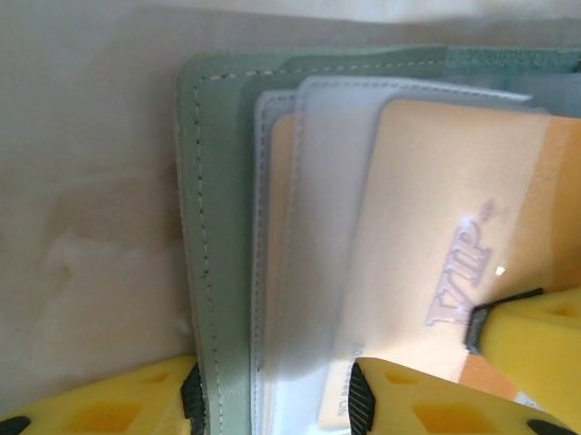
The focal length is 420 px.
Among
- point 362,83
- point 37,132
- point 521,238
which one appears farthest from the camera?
point 521,238

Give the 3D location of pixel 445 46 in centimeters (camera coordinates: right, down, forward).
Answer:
(3.3, -3.7, 9.1)

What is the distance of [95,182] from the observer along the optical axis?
6.6 cm

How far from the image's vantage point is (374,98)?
8.1 cm

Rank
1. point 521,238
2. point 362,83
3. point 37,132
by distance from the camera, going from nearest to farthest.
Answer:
point 37,132
point 362,83
point 521,238

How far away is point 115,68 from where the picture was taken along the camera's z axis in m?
0.061

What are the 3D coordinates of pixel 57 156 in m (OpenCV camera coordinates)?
(-0.035, -0.009, 0.061)

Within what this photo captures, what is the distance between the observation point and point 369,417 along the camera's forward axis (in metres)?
0.078

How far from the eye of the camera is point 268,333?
91mm

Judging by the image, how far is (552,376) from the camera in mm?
91

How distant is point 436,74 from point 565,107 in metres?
0.050

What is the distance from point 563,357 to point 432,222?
0.127 feet

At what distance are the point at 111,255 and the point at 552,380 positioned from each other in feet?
0.311

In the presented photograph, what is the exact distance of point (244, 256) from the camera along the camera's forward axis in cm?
8.2

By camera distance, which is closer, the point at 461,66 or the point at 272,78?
the point at 272,78

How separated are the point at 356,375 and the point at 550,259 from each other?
0.192 feet

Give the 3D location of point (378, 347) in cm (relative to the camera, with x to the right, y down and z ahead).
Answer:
(2.2, 3.3, 10.5)

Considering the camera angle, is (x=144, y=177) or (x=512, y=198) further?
(x=512, y=198)

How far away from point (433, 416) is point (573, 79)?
0.101 m

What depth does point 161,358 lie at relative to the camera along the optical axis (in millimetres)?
85

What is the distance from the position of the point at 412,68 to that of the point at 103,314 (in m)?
0.079

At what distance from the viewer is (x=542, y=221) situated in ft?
0.326

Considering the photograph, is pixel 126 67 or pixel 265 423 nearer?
pixel 126 67
